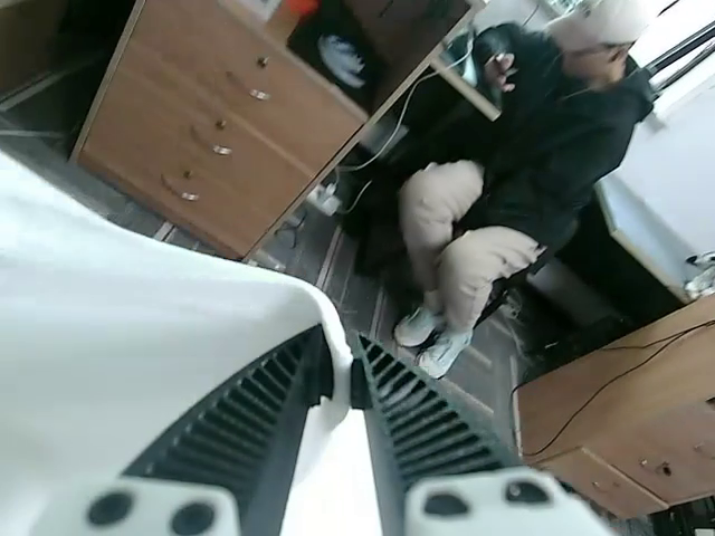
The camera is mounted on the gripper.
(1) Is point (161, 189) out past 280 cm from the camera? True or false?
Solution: false
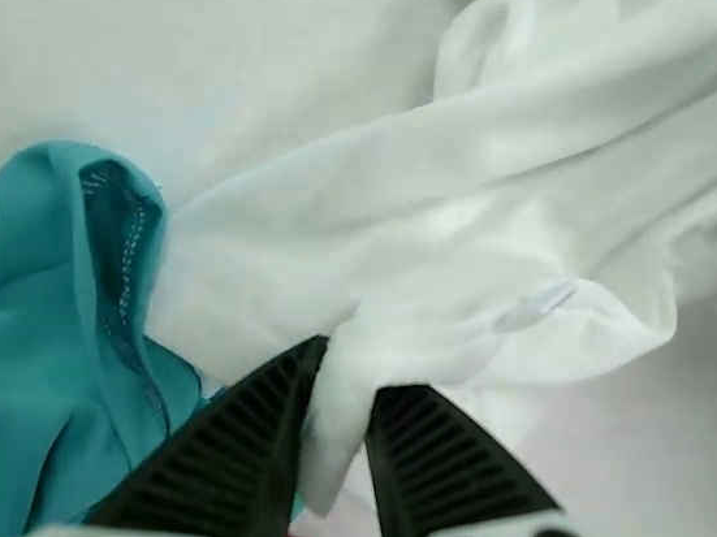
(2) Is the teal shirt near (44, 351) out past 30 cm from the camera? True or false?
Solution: false
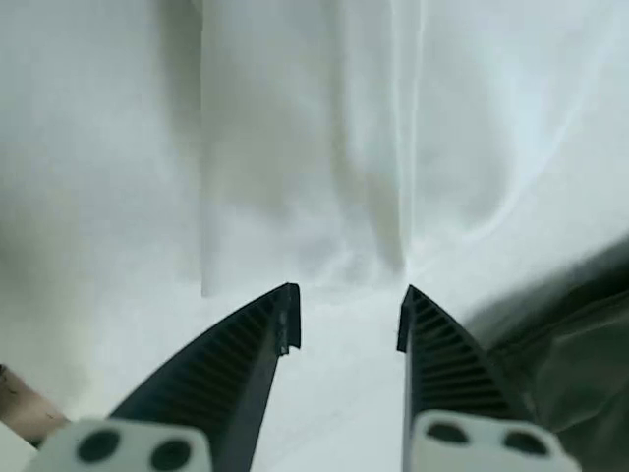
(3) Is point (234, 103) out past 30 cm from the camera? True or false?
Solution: false
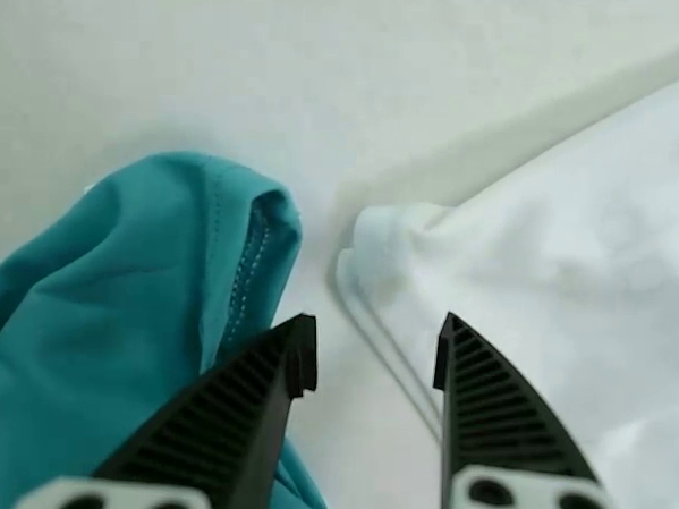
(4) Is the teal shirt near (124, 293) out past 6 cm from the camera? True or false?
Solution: true
